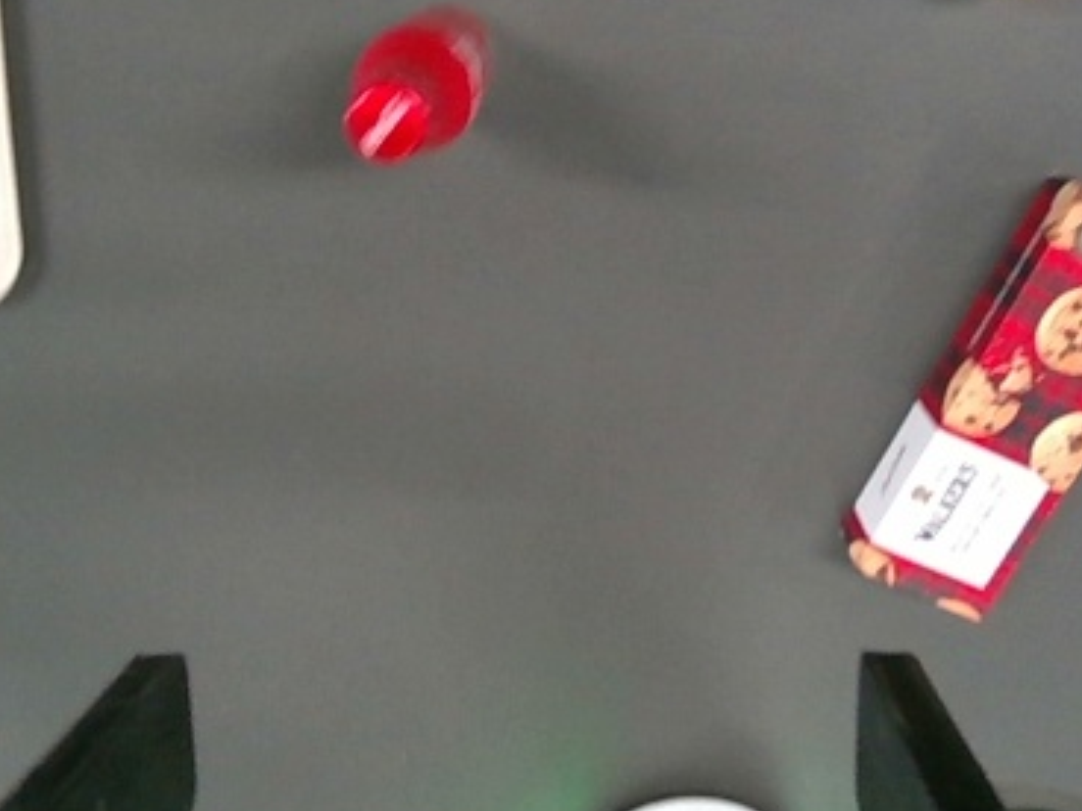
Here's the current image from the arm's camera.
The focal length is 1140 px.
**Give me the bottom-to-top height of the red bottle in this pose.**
17.9 centimetres

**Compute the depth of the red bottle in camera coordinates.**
41.7 centimetres

